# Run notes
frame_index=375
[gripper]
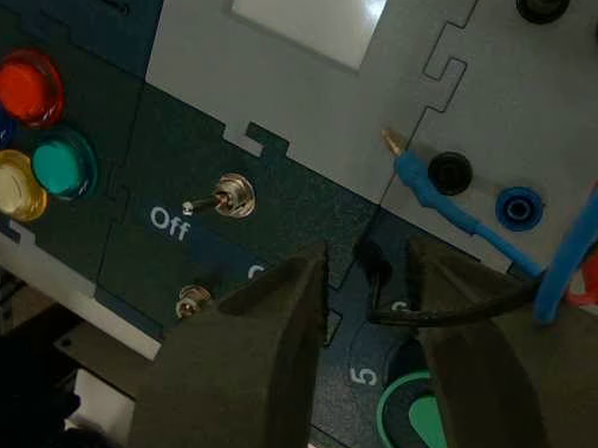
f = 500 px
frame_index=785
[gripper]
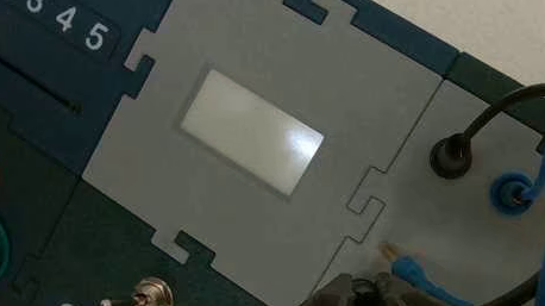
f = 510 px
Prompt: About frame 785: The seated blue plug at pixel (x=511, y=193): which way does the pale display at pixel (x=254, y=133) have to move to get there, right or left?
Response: right

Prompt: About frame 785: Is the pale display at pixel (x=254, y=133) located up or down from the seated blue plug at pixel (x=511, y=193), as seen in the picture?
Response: up

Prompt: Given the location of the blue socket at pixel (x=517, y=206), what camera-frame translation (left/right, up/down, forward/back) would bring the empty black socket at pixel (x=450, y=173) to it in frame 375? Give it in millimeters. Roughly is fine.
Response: 20 right, 10 down and 3 back

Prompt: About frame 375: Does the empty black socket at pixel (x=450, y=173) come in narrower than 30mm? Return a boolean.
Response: true

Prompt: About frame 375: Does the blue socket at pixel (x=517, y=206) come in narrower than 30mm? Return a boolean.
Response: true

